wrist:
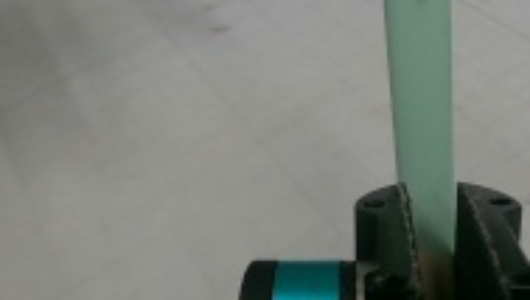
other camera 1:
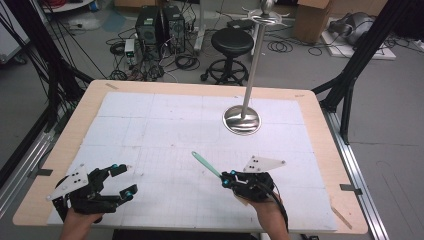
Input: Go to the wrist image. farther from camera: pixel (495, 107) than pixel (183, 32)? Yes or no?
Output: No
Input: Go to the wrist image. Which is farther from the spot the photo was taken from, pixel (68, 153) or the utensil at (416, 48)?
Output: Pixel (68, 153)
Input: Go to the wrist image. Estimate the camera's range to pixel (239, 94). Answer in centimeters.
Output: About 29.5 cm
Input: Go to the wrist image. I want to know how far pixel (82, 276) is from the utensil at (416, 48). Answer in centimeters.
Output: About 17.8 cm
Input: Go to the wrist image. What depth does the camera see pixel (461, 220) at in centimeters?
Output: About 9.5 cm
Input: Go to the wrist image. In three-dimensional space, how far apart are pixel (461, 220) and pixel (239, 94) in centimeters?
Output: About 20.8 cm
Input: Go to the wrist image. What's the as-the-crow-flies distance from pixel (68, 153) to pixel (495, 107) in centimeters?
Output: About 19.2 cm
